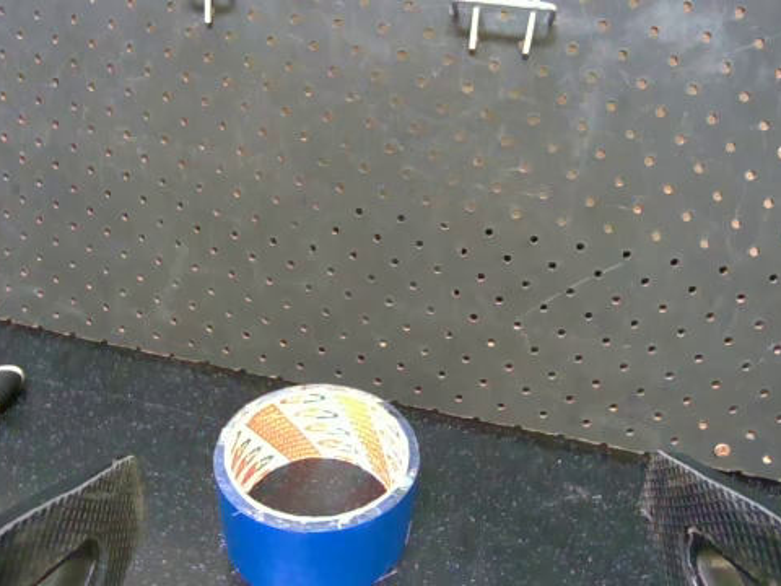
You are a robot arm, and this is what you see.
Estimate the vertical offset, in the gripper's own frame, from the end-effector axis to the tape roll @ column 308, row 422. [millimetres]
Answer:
It's 116 mm down.
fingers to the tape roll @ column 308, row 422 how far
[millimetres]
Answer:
That's about 189 mm.
